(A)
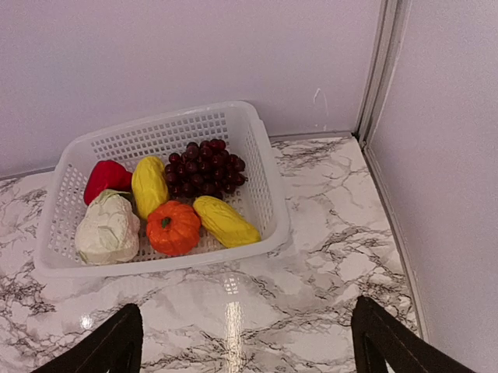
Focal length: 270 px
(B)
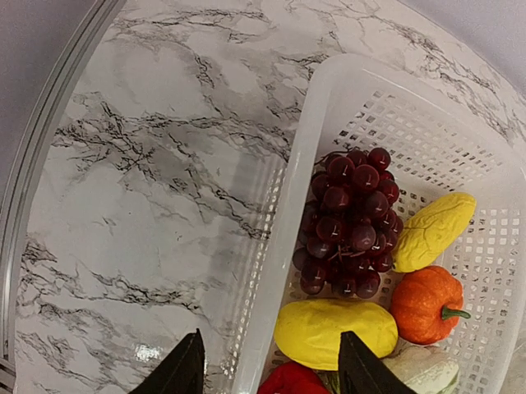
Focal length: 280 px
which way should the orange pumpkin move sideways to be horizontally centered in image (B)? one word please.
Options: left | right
left
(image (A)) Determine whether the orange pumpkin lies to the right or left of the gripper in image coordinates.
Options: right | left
left
